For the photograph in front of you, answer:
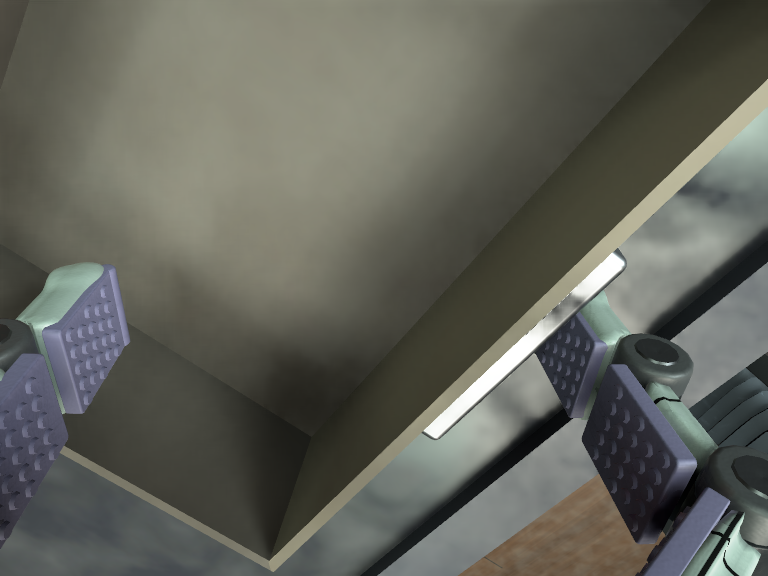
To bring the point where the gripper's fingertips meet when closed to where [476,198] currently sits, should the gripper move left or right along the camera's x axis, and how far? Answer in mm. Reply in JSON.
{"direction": "right", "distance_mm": 35}

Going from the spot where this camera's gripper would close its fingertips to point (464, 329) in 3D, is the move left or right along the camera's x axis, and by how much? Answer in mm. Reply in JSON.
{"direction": "right", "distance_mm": 29}

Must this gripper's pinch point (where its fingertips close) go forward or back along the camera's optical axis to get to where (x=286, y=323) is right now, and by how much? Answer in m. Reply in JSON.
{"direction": "forward", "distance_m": 0.021}

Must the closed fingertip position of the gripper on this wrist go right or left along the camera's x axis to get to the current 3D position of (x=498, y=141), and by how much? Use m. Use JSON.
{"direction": "right", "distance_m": 0.039}

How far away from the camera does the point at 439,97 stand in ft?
0.42

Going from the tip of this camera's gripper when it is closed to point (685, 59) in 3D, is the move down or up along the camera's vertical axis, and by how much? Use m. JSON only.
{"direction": "up", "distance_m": 0.049}

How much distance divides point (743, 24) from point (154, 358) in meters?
0.16

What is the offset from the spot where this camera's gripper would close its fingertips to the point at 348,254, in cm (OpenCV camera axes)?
(0.2, -1.4, 0.9)

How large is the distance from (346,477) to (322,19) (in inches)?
4.16

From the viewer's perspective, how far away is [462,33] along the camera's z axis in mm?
120

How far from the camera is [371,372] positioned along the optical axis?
0.539 ft

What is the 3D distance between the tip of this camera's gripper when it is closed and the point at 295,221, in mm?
27

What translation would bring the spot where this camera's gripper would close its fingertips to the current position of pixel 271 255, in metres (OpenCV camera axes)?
(-0.020, -0.014, 0.012)

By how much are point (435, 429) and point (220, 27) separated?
106 millimetres

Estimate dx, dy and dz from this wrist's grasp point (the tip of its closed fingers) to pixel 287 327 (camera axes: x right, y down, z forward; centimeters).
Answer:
(-1.7, 0.7, 2.2)

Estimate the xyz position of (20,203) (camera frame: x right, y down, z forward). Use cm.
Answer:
(-10.3, -2.4, 15.3)

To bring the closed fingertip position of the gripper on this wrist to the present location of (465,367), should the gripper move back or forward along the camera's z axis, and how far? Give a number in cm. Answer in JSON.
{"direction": "back", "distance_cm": 3.3}

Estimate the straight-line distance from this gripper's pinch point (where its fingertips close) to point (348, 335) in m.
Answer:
0.02

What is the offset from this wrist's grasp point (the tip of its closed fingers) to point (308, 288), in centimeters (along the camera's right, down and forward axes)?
(-1.0, -0.5, 1.5)

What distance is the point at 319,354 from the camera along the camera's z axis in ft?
0.54
